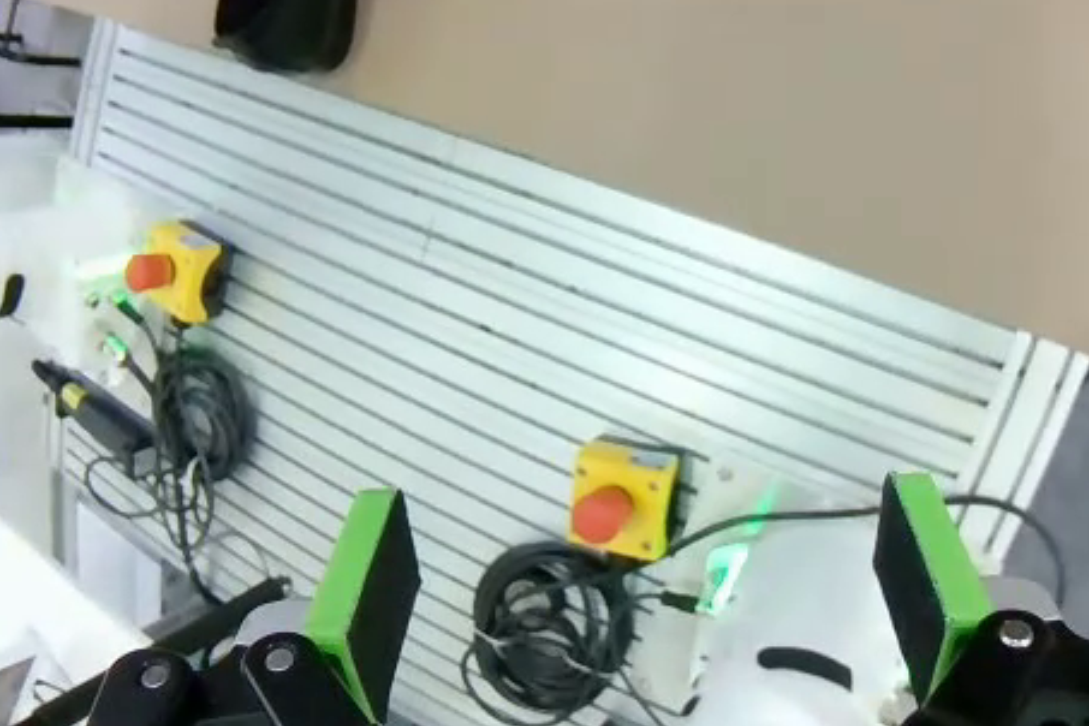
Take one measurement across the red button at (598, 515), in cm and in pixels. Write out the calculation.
Real span ≈ 4.6 cm
Edge pixels: (579, 536), (623, 491)
Apparent span = √((623 - 579)² + (536 - 491)²) = 63 px
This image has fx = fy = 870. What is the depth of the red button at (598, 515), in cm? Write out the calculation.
Distance from the camera = focal length × real span / apparent span = 870 × 4.6 / 63 = 63.5 cm
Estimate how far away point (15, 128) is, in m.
1.03
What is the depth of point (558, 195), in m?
0.69
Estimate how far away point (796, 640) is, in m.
0.49
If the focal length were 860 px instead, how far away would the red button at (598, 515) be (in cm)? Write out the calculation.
Distance from the camera = focal length × real span / apparent span = 860 × 4.6 / 63 = 62.8 cm
